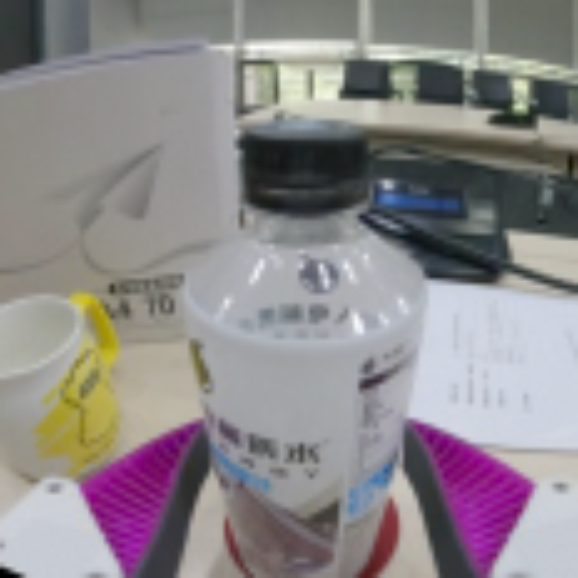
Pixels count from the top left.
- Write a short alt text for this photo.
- A robot gripper reaches around a labelled plastic bottle on a table in a meeting room.
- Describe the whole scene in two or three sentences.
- A clear plastic bottle with a black cap and a white label stands between the purple fingers of a gripper on a light-coloured table. Around it are a mug with yellow markings, a white board or box with a paper plane picture, a sheet of paper and a dark device with a cable. More tables and dark chairs are in the background.
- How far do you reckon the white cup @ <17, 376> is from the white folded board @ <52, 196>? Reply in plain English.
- approx 14.3 cm
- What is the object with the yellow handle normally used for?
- Holding drinks
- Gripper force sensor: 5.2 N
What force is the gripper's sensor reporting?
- 5.2 N
